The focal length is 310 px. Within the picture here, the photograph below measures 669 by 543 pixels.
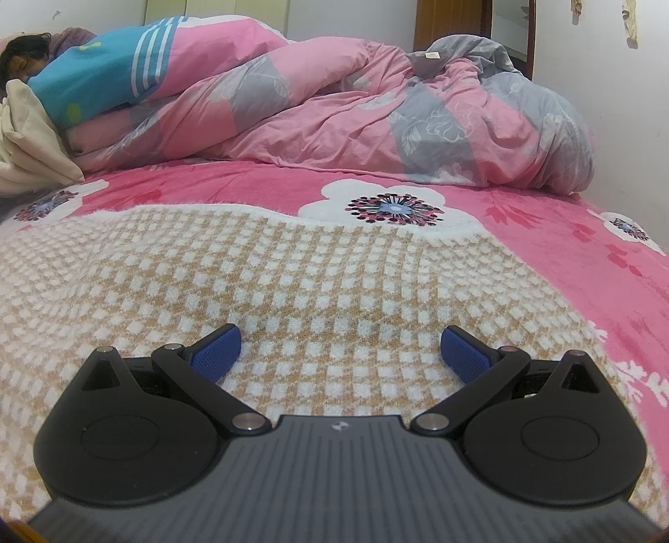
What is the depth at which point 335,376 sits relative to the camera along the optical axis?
0.124 m

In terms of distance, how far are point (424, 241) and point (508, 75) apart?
0.797 metres

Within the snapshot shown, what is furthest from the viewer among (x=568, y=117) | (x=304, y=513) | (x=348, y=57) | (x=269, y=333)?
(x=348, y=57)

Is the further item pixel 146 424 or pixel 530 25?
pixel 530 25

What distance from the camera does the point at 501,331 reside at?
5.60 inches

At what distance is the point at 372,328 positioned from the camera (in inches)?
5.77

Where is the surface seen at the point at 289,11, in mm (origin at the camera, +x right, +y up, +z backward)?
(-388, 1919, -1853)

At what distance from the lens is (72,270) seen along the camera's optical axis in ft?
0.539

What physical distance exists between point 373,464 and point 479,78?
2.929 feet

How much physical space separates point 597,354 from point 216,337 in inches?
7.39

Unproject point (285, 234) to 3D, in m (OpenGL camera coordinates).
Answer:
(-0.036, 0.015, -0.206)

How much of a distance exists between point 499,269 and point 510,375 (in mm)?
143

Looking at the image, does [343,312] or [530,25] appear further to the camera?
[530,25]

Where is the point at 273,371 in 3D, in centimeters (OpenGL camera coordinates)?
(-2.8, -4.9, -12.5)

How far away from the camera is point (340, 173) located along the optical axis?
1.819ft

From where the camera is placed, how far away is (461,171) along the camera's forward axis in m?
0.546

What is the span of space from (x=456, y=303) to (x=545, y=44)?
88.48 inches

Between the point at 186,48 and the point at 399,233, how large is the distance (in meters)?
0.599

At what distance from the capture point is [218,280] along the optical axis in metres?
0.153

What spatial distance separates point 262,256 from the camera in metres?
0.180

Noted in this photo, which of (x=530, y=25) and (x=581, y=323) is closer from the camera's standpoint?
(x=581, y=323)

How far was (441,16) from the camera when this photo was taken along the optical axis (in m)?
1.850

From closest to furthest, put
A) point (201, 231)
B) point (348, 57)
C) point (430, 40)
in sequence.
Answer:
point (201, 231) < point (348, 57) < point (430, 40)
